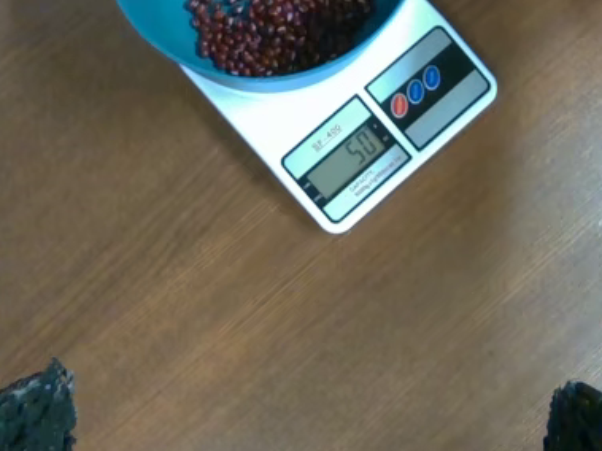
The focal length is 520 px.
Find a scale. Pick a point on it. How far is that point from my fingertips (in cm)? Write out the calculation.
Where the fingertips would meet: at (315, 405), depth ≈ 9.5 cm
Scale: at (345, 134), depth ≈ 33.5 cm
Ahead = object depth - fingertip depth = 33.5 - 9.5 = 24.0 cm
Right of the fingertips ≈ 1.7 cm
Down from the fingertips ≈ -9.1 cm
Straight-line distance = sqrt(ahead^2 + right^2 + down^2) = sqrt(24.0^2 + 1.7^2 + (-9.1)^2) = 25.7 cm
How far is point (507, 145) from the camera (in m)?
0.35
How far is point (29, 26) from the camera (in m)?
0.37
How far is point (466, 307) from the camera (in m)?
0.34
